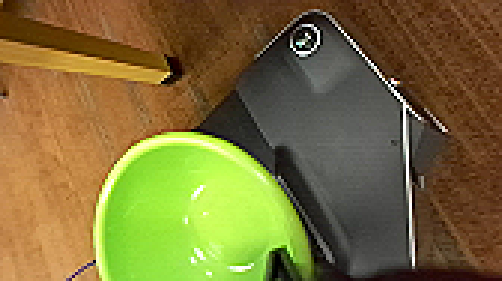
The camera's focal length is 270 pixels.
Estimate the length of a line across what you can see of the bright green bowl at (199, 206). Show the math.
Actual span ≈ 10.1 cm
Edge pixels: (97, 206), (291, 206)
Apparent span = 291 − 97 = 194 px
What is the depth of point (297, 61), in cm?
48.3
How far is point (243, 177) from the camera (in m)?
0.146
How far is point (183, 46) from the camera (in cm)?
97.6
